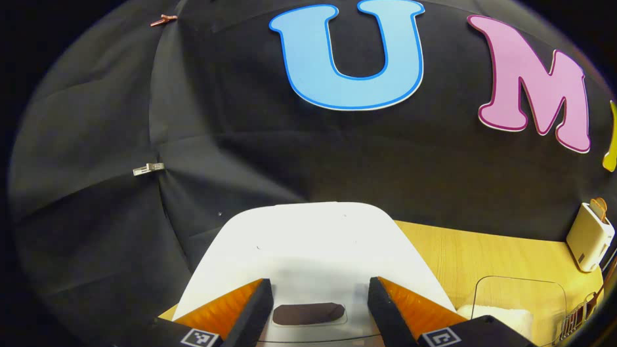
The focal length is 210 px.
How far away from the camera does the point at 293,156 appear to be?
55.6 cm

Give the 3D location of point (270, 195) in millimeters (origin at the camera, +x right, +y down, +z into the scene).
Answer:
(-128, 79, 682)

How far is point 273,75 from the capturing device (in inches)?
17.23

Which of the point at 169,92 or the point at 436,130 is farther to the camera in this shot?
the point at 169,92

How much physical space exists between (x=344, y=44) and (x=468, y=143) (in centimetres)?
33.3

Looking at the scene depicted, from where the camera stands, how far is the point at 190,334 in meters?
0.055

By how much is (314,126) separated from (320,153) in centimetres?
8.2

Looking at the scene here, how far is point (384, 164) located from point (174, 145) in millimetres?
636

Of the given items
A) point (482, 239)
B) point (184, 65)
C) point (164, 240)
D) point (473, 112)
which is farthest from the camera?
point (164, 240)

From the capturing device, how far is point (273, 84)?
0.451m

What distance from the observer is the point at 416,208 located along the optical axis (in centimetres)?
48.5

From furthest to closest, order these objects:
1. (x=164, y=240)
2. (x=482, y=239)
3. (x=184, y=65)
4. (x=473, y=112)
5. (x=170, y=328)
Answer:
(x=164, y=240) → (x=184, y=65) → (x=482, y=239) → (x=473, y=112) → (x=170, y=328)

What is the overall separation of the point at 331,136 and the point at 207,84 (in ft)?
1.371

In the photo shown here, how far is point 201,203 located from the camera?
25.76 inches

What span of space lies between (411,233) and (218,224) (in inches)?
24.88

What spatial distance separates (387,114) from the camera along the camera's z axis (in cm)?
38.5

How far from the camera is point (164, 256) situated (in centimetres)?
56.8

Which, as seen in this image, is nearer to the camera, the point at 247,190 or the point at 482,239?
the point at 482,239

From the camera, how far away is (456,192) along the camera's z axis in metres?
0.401

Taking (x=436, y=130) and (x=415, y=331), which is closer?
(x=415, y=331)

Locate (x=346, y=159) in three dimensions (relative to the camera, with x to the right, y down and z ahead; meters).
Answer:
(0.091, -0.038, 0.493)

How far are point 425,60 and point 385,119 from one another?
166mm

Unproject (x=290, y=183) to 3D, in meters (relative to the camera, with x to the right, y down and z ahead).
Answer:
(-0.055, 0.033, 0.630)
